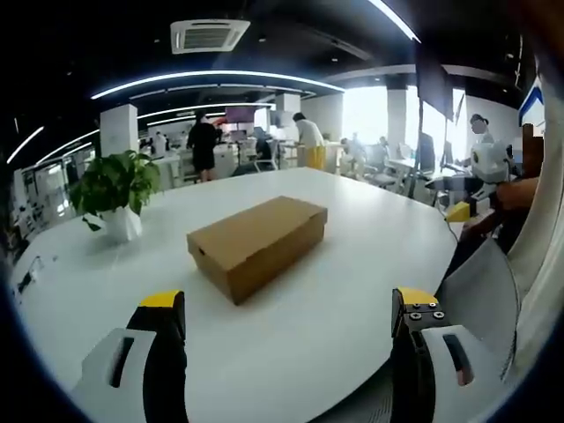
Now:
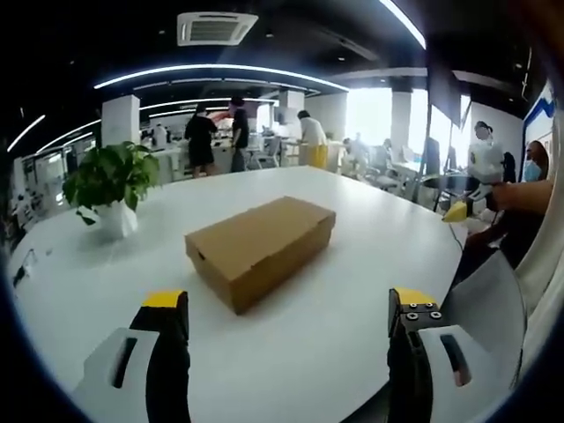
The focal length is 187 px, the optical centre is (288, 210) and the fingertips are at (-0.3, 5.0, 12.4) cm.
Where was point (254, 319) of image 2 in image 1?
[252, 309]
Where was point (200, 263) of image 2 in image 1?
[201, 258]
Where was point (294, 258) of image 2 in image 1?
[288, 251]
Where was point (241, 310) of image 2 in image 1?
[239, 301]
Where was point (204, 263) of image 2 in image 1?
[204, 257]
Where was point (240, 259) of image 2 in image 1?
[237, 252]
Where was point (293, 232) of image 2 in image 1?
[286, 226]
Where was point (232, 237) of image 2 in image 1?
[229, 233]
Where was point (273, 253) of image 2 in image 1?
[267, 245]
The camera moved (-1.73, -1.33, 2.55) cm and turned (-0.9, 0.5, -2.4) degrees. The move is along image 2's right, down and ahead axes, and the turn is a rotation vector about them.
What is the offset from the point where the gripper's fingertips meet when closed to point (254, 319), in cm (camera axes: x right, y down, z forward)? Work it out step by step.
In image 1: (252, 309)
Lens distortion: too large to triangulate
Depth by eye: about 26.3 cm
Right of the camera: about -5.6 cm
Down from the camera: about 17.8 cm
From the fingertips = (right, down, depth) - fingertips = (-5.6, 17.8, 26.3) - (-0.3, 5.0, 12.4) = (-5.3, 12.8, 13.9) cm
If I closed now, would that point be between the fingertips? no
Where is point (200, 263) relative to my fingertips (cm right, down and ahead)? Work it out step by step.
In image 1: (201, 258)
Lens distortion: significant, but it mostly cancels in the depth
Without the rotation = (201, 258) rotated by (0.9, -0.5, 2.4) degrees = (197, 251)
Disparity in y = 251 - 263 = -12 px
Pixels from centre = 251 - 210 = 41 px
Depth = (focal length * move down - pixels from centre * move ahead) / disparity = (187 * (-1.33) - 41 * 2.55) / (-12) = (-248.71 - 104.55) / (-12) = -353.26 / (-12) = 29.4 cm
Right of the camera: about -15.5 cm
Down from the camera: about 9.4 cm
From the fingertips = (right, down, depth) - fingertips = (-15.5, 9.4, 29.4) - (-0.3, 5.0, 12.4) = (-15.2, 4.4, 17.0) cm
If I closed now, would that point be between the fingertips? no
